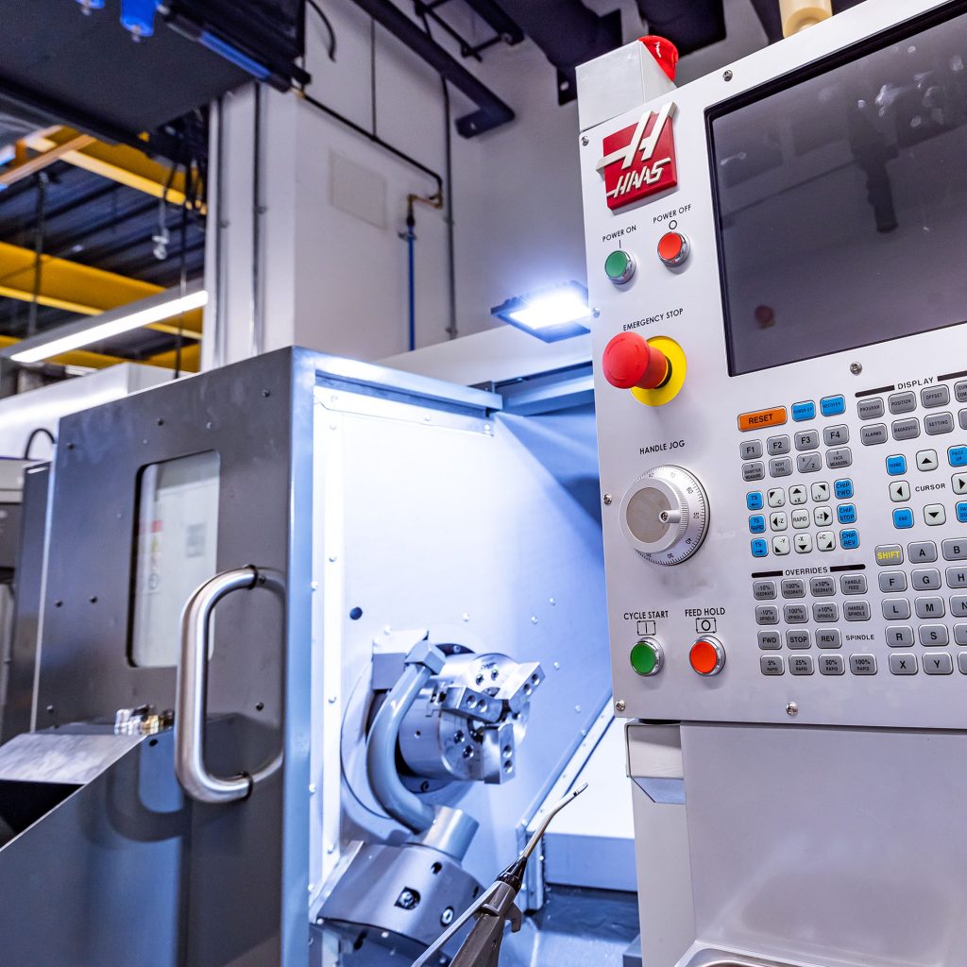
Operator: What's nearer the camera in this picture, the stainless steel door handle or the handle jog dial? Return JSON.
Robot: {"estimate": "handle jog dial"}
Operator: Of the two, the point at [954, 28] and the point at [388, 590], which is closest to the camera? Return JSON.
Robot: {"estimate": "point at [954, 28]"}
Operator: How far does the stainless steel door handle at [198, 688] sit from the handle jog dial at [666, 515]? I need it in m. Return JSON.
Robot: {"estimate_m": 0.56}
